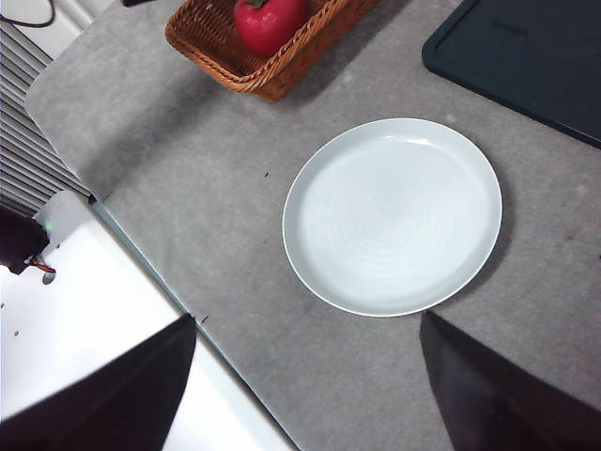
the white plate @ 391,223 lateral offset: 7.2 cm right.
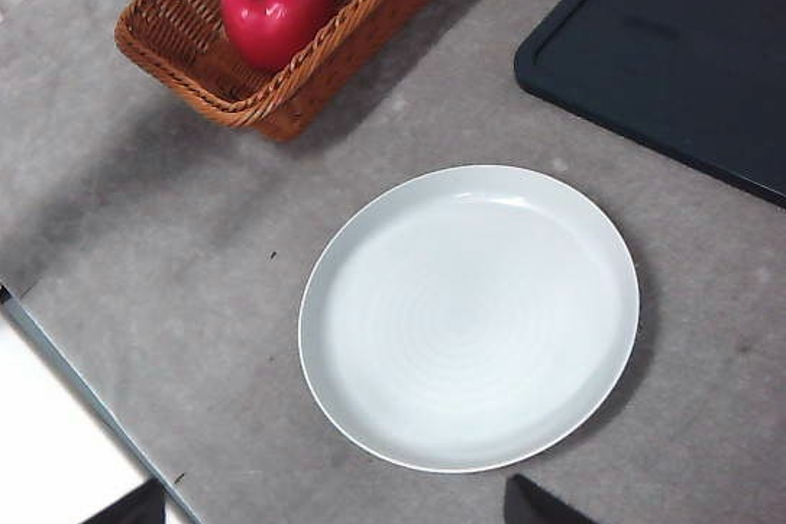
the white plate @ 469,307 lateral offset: 7.7 cm right.
